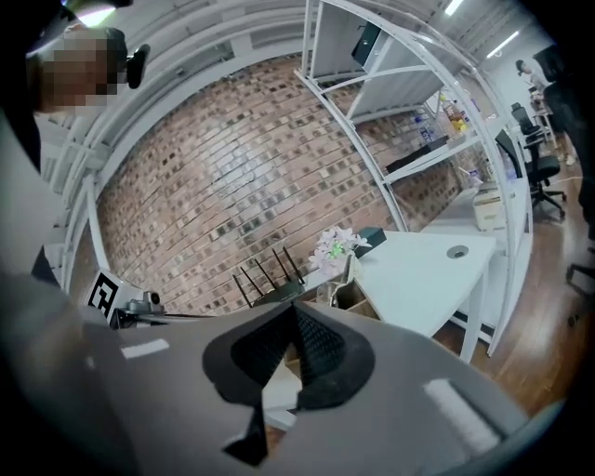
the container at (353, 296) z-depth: 29.2 cm.
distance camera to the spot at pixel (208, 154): 71.7 cm.
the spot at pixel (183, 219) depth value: 73.0 cm.
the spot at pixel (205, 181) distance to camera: 72.5 cm.
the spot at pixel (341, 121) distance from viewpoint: 67.2 cm.
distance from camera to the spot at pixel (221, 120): 70.6 cm.
